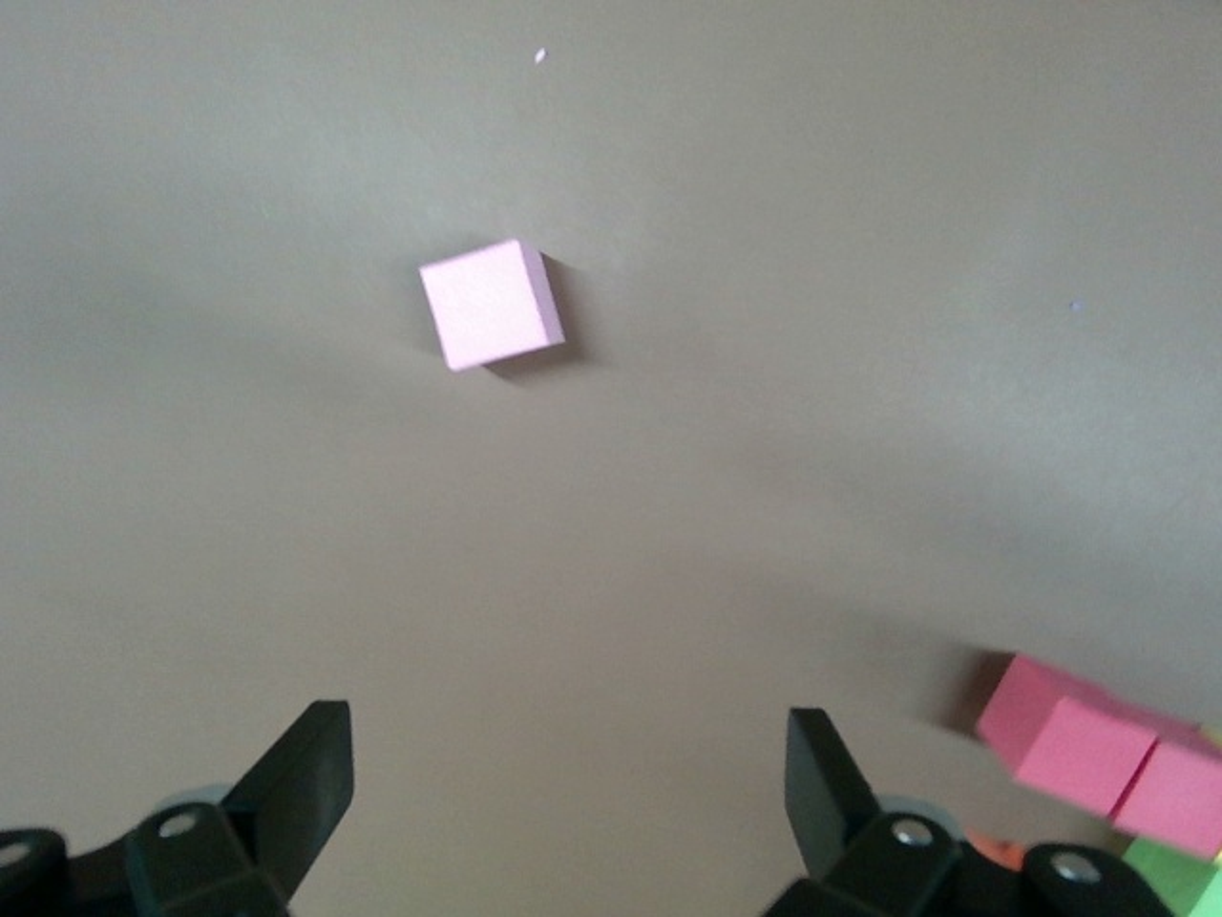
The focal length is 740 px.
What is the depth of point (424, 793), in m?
0.552
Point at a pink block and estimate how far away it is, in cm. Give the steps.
Location: (489, 295)
Opposite edges: (477, 251), (507, 356)
Span in pixels = √((507 − 477)² + (356 − 251)²) = 109 px
True span ≈ 6.0 cm
Distance = focal length × true span ÷ span in pixels = 740 × 6.0 ÷ 109 = 40.7 cm
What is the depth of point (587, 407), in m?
0.488
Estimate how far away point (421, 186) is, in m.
0.474
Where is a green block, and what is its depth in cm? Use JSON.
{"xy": [1186, 879], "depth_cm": 45.9}
